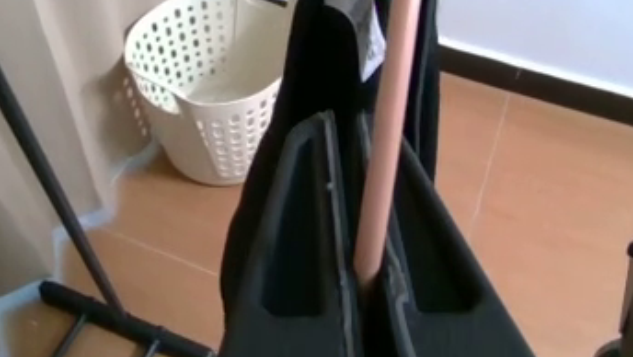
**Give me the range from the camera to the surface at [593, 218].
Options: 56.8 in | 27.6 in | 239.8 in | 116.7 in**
56.8 in

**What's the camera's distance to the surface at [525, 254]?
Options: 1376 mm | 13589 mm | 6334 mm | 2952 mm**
1376 mm

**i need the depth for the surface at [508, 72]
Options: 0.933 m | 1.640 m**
1.640 m

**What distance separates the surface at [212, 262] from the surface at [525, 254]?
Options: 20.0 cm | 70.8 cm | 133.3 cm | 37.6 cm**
70.8 cm

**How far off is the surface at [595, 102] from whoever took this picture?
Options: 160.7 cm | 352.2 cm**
160.7 cm

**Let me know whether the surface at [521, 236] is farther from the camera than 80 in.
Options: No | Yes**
No

